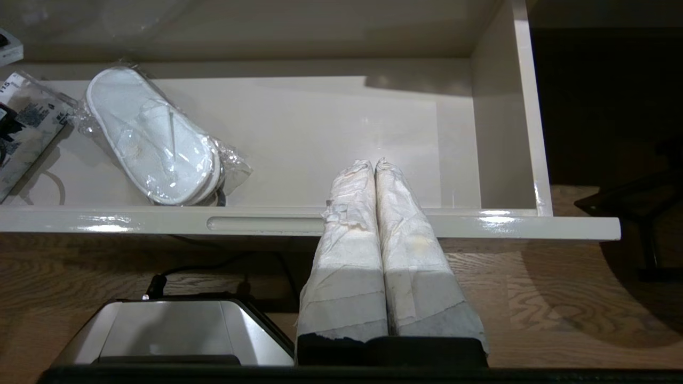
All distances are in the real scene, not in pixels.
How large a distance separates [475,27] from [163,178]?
0.472 metres

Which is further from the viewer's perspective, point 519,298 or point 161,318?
point 519,298

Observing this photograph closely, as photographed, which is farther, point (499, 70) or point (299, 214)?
point (499, 70)

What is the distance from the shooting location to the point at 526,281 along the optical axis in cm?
86.1

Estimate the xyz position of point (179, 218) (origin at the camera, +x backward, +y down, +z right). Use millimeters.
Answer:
(-280, 20, -137)

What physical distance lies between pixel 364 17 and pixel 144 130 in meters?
0.341

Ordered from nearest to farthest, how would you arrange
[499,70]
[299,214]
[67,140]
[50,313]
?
1. [299,214]
2. [499,70]
3. [67,140]
4. [50,313]

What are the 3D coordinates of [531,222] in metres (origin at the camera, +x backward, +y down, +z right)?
(-0.280, 0.023, 0.151)

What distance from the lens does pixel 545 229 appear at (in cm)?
27.9

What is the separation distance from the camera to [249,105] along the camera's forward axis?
0.536 meters

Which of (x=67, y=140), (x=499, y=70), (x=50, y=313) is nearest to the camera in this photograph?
(x=499, y=70)

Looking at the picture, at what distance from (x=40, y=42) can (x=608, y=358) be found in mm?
1302

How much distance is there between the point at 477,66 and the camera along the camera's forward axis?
505 millimetres

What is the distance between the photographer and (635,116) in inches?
38.00

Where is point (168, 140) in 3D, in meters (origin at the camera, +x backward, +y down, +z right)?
(-0.468, -0.074, -0.246)

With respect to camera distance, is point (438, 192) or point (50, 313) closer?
point (438, 192)

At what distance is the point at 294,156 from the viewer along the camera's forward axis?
515 millimetres

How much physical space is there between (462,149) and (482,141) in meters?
0.031

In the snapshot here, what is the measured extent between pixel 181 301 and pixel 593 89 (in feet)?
3.887

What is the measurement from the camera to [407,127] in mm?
520

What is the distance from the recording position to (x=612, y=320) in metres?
0.845

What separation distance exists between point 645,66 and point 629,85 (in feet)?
0.276

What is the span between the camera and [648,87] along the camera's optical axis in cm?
98.6
